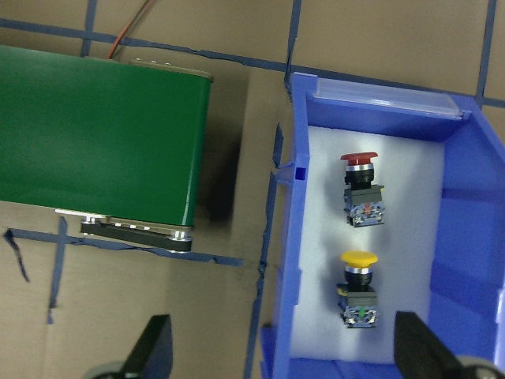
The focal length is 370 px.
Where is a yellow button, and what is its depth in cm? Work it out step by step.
Position in the image: (357, 258)
Edges: (342, 259), (377, 259)
Span in the image = 377 − 342 = 35 px
Actual span ≈ 3.6 cm
Distance = focal length × actual span / span in the image = 370 × 3.6 / 35 = 38.1 cm
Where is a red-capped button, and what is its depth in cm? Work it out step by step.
Position in the image: (357, 158)
Edges: (343, 160), (372, 157)
Span in the image = √((372 − 343)² + (160 − 157)²) = 29 px
Actual span ≈ 3.0 cm
Distance = focal length × actual span / span in the image = 370 × 3.0 / 29 = 38.3 cm
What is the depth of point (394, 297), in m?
0.419
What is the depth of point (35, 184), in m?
0.360
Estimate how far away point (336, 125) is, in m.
0.407
